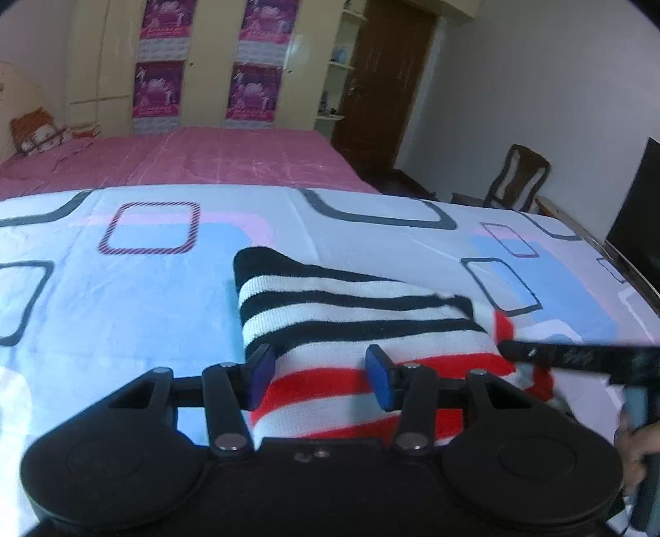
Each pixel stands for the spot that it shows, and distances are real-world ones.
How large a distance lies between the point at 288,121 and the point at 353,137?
3.067 ft

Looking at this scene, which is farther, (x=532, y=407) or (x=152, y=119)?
(x=152, y=119)

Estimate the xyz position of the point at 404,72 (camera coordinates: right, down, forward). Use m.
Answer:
(0.822, -2.139, 2.569)

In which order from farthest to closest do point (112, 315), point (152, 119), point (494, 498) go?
point (152, 119)
point (112, 315)
point (494, 498)

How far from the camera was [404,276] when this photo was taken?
1.029 ft

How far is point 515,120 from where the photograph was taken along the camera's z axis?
5.933ft

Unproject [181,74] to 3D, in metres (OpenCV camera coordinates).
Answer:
(-1.025, -1.465, 1.663)

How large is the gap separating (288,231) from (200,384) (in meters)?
0.260

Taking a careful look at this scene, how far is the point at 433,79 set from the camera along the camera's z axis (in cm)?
259.3

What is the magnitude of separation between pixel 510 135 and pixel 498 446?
2.590 meters

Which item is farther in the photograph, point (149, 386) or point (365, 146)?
point (365, 146)

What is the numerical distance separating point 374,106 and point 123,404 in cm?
326.9

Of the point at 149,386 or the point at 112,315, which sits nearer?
the point at 149,386

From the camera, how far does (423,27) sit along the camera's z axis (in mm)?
2239

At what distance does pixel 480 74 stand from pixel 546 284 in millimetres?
2659

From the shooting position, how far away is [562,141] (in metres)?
1.459

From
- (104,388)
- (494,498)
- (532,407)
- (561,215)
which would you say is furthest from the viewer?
(561,215)

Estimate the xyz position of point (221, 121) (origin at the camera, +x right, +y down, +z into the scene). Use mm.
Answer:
(-773, -1189, 2007)

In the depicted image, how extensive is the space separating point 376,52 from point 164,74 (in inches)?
76.76

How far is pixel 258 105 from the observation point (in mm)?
2030

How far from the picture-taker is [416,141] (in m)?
3.027

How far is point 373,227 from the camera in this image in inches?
15.25

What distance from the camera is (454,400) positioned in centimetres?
9.0
